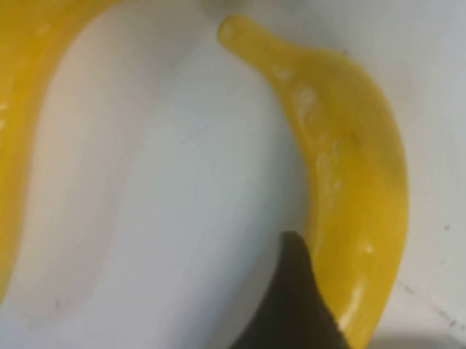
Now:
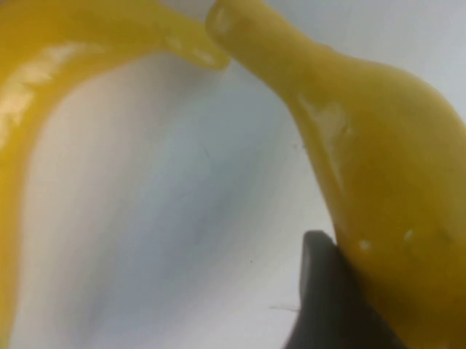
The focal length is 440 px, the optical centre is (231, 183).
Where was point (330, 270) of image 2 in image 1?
on the gripper
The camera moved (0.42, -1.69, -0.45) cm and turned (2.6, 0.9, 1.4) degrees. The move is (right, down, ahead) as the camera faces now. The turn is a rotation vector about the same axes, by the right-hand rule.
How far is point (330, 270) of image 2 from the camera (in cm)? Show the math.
In image 1: it moves with the camera, so can't triangulate
Estimated depth: about 9.5 cm
